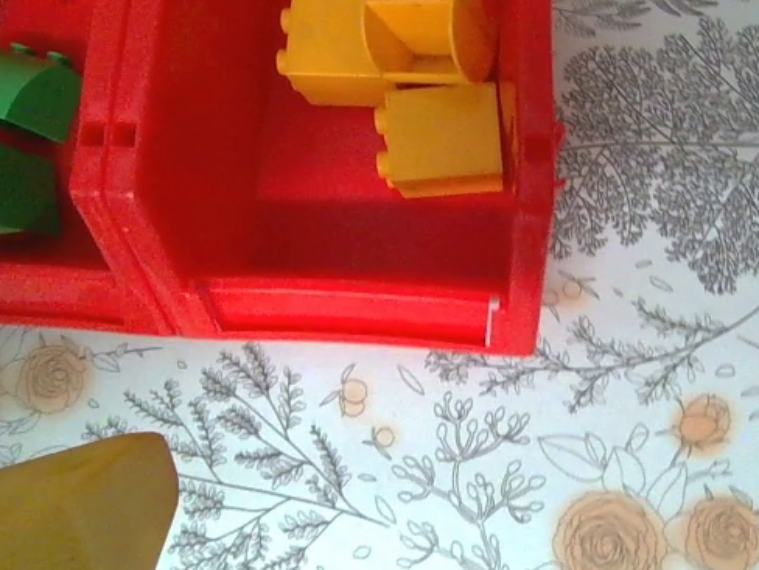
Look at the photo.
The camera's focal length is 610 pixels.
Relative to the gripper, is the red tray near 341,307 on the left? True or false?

true

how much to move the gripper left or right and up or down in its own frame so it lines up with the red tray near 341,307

left by 4.1 cm and down by 3.3 cm

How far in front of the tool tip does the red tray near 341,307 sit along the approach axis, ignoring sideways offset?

9.5 cm

